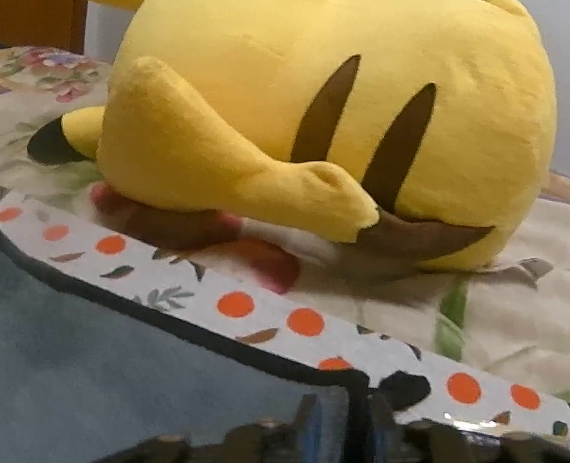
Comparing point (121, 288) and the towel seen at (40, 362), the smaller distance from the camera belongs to the towel seen at (40, 362).
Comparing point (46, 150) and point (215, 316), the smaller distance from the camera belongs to point (215, 316).
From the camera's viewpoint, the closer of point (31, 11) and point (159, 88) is point (159, 88).
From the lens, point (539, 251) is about 405 millimeters away.
